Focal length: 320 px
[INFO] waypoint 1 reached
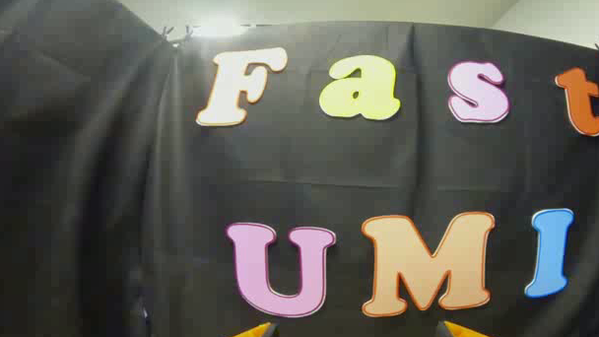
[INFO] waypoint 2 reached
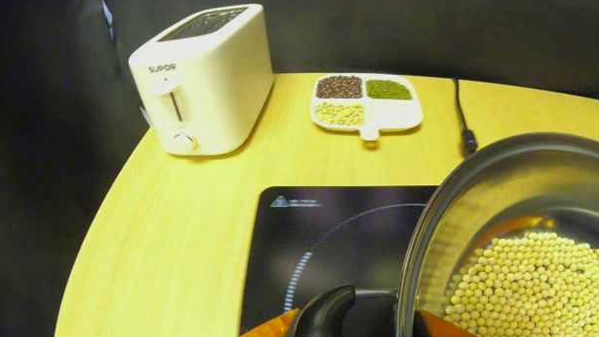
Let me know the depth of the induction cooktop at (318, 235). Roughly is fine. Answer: 252 millimeters
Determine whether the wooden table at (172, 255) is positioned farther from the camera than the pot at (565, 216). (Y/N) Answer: Y
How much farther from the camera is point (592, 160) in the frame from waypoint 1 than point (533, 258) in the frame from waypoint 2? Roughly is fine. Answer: 462 millimeters
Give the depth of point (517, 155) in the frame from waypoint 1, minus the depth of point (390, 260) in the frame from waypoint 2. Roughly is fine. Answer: 477 millimeters
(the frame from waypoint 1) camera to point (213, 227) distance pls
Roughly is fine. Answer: 877 millimeters
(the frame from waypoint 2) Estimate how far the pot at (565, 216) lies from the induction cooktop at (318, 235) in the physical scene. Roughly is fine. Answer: 209 millimeters
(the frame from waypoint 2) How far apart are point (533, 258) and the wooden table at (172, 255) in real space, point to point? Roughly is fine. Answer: 331 millimeters
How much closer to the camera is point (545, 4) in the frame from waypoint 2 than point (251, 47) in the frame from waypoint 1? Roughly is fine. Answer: 666 millimeters
